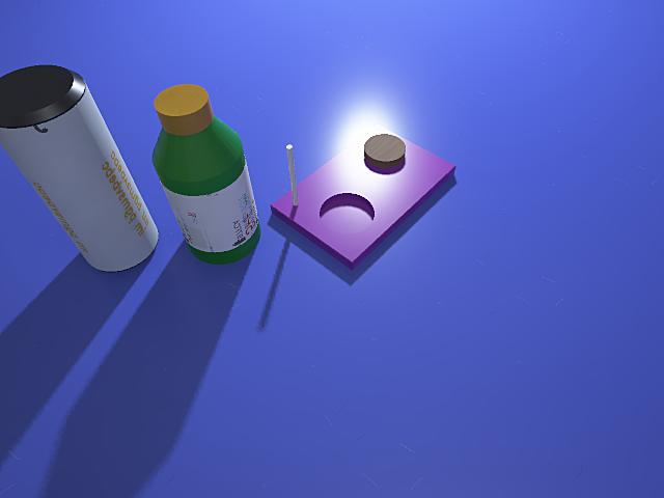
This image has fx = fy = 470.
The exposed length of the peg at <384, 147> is 0.007 m.
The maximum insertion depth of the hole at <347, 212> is 0.007 m.
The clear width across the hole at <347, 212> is 0.042 m.
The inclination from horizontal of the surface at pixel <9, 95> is 0 degrees.
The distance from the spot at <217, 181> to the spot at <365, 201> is 0.129 m.
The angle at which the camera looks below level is 52 degrees.
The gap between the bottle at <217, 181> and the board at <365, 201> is 0.013 m.
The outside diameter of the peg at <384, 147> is 0.035 m.
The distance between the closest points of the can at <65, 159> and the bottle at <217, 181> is 0.020 m.
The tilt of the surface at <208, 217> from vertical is 0 degrees.
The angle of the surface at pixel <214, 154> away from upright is 32 degrees.
